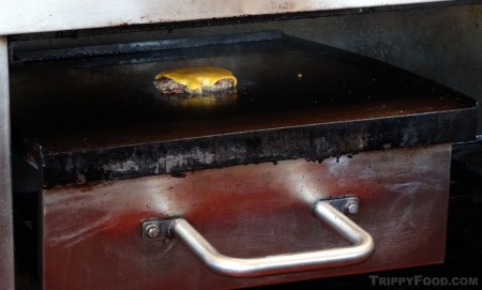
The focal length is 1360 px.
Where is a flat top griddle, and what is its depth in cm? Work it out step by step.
Location: (223, 128)
Edge pixels: (14, 116), (473, 103)
Size in the image = √((473 - 14)² + (116 - 103)²) = 459 px
Real size ≈ 59.4 cm
Distance = focal length · real size / size in the image = 1360 · 59.4 / 459 = 176.0 cm
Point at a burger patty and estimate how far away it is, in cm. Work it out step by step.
Location: (184, 90)
Edge pixels: (155, 87), (234, 87)
Size in the image = 234 - 155 = 79 px
Real size ≈ 10.7 cm
Distance = focal length · real size / size in the image = 1360 · 10.7 / 79 = 184.2 cm
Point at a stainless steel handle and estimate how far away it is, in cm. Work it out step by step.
Location: (285, 259)
Edge pixels: (146, 227), (373, 244)
Size in the image = √((373 - 146)² + (244 - 227)²) = 228 px
Real size ≈ 26.6 cm
Distance = focal length · real size / size in the image = 1360 · 26.6 / 228 = 158.7 cm
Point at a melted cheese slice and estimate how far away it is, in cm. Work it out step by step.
Location: (198, 76)
Edge pixels: (155, 76), (235, 77)
Size in the image = √((235 - 155)² + (77 - 76)²) = 80 px
Real size ≈ 10.9 cm
Distance = focal length · real size / size in the image = 1360 · 10.9 / 80 = 185.3 cm
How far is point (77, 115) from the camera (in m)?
1.749
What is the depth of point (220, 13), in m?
1.575
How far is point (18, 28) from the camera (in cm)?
149.8
